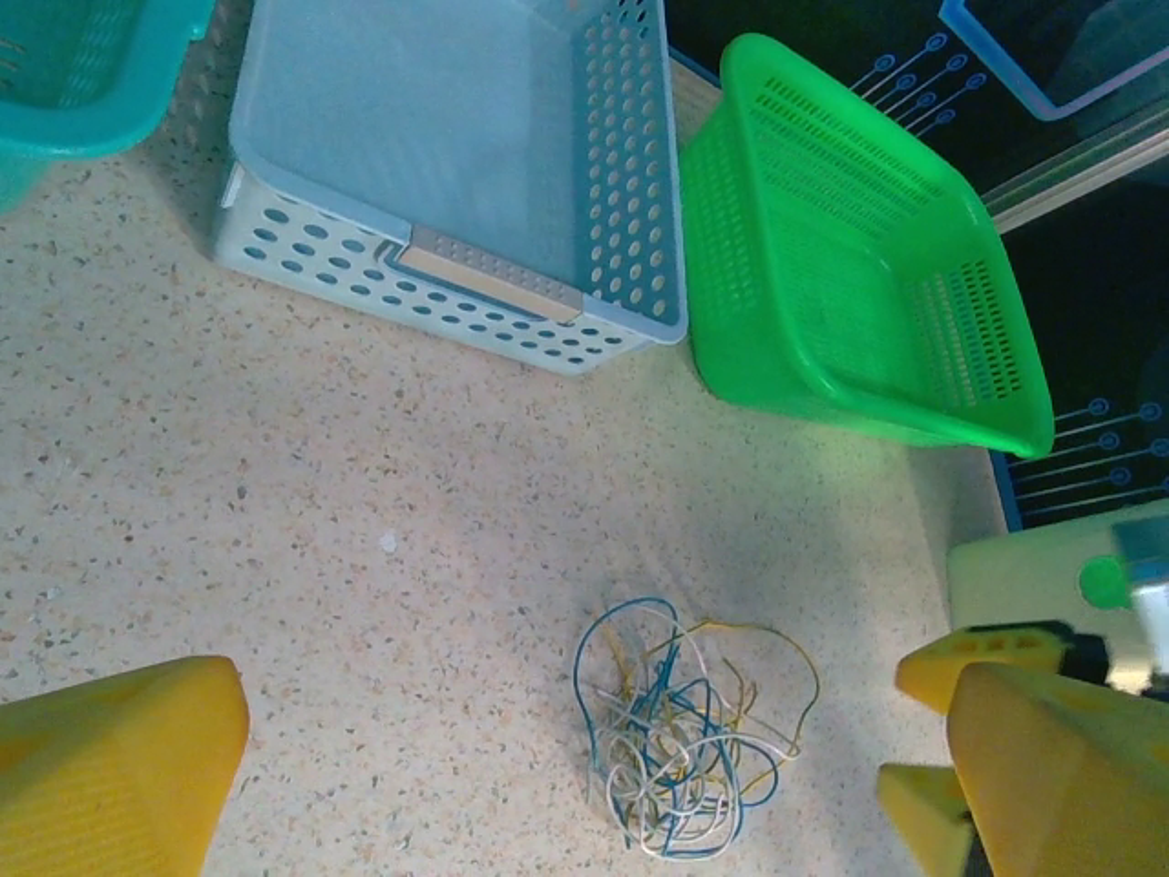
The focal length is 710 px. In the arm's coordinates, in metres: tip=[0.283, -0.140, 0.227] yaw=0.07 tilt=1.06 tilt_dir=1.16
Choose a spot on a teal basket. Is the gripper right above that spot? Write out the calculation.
Teal basket: at (128, 50)
Spot straight below the gripper: (207, 724)
Error right in the image ~ -0.079 m
Error up in the image ~ 0.170 m
Image right, in the arm's axes = (cos(yaw), sin(yaw)) = (cos(0.07), sin(0.07)) = (0.998, 0.070)
Image up, in the arm's axes = (-sin(yaw), cos(yaw)) = (-0.070, 0.998)
Move = error right * image right + error up * image up = -0.079 * (0.998, 0.070) + 0.170 * (-0.070, 0.998) = (-0.091, 0.164) m
Target = tip + move = (0.283, -0.140) + (-0.091, 0.164) = (0.192, 0.024) m
Distance to move = sqrt((-0.091)**2 + 0.164**2) = 0.188 m
Lined up (within 0.02 m)? 0.188 >= 0.02, so no
